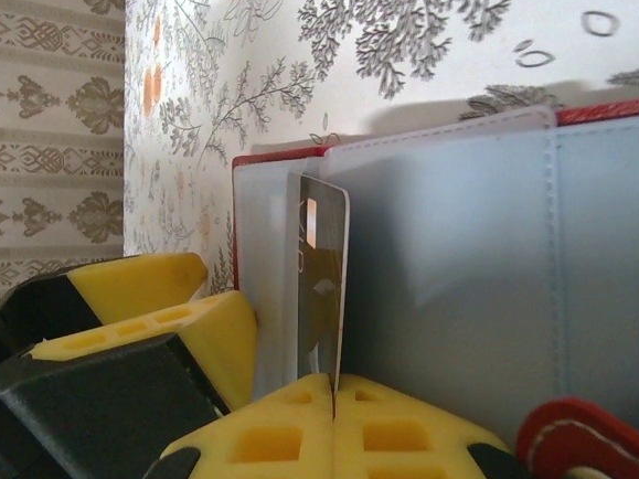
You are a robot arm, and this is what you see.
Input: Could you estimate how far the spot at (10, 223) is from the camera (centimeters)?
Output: 51.5
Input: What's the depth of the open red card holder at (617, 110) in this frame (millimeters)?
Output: 57
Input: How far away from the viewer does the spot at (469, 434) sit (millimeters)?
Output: 65
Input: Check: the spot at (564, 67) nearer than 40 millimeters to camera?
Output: no
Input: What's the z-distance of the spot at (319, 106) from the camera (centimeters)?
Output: 12.8
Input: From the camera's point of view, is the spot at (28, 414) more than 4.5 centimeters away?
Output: yes
